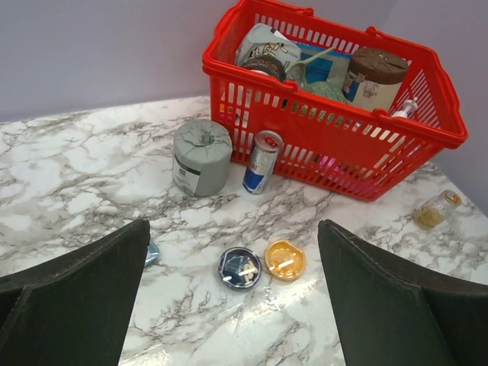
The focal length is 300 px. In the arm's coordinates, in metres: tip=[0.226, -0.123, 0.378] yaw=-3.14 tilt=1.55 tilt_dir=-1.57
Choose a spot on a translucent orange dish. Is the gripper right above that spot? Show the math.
Translucent orange dish: at (284, 259)
Going straight down, the gripper lands at: (196, 354)
Gap right in the picture ≈ 0.142 m
Gap up in the picture ≈ 0.156 m
Picture right, in the arm's axes = (cos(yaw), sin(yaw)) = (cos(-3.14), sin(-3.14)) = (-1.000, -0.002)
Picture up, in the arm's axes = (-sin(yaw), cos(yaw)) = (0.002, -1.000)
Move = gap right × picture right + gap up × picture up = 0.142 × (-1.000, -0.002) + 0.156 × (0.002, -1.000) = (-0.142, -0.156) m
New position = tip + move = (0.226, -0.123) + (-0.142, -0.156) = (0.084, -0.279) m
Length of the move = √((-0.142)² + (-0.156)²) = 0.211 m
Lined up (within 0.02 m)? 0.211 ≥ 0.02, so no
